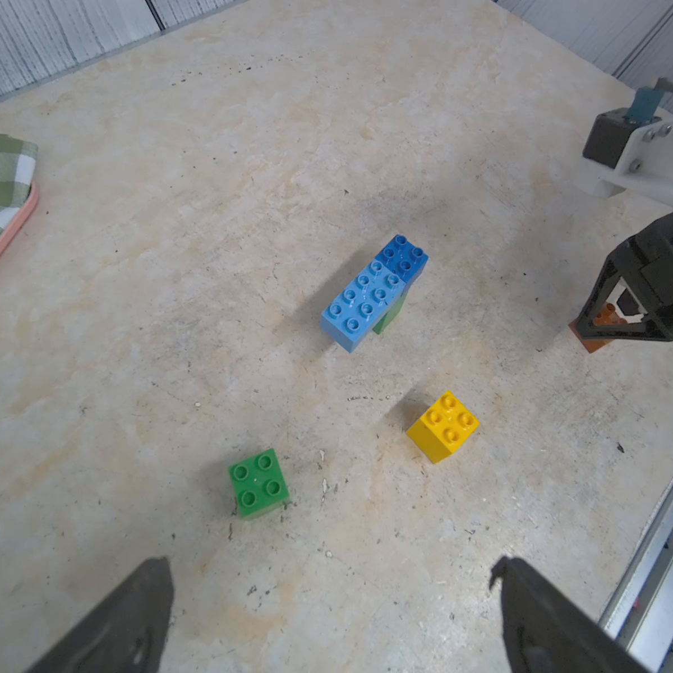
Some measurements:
The estimated width of the green brick at x=256, y=475 is thirty-one millimetres.
The z-distance from the camera to the green brick at x=256, y=475 is two hundred thirty-nine millimetres.
A ruler laid along the yellow brick at x=442, y=428 would read about forty-four millimetres.
